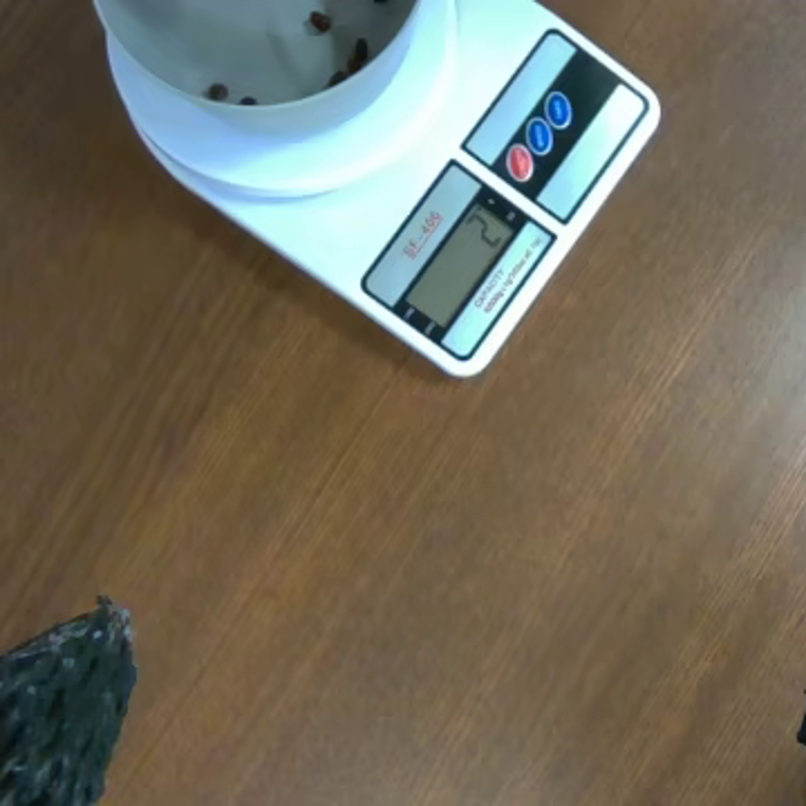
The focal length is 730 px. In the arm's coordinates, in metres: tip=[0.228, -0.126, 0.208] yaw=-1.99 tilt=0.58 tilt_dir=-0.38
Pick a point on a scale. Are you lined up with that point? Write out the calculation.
Scale: pixel (428, 202)
Spot straight below the gripper: (493, 544)
Error right in the picture ~ -0.028 m
Error up in the picture ~ 0.142 m
Picture right, in the arm's axes = (cos(yaw), sin(yaw)) = (cos(-1.99), sin(-1.99)) = (-0.407, -0.913)
Picture up, in the arm's axes = (-sin(yaw), cos(yaw)) = (0.913, -0.407)
Move = error right * picture right + error up * picture up = -0.028 * (-0.407, -0.913) + 0.142 * (0.913, -0.407) = (0.141, -0.032) m
New position = tip + move = (0.228, -0.126) + (0.141, -0.032) = (0.369, -0.158) m
Distance to move = sqrt(0.141**2 + (-0.032)**2) = 0.145 m
Lined up (within 0.02 m)? 0.145 >= 0.02, so no
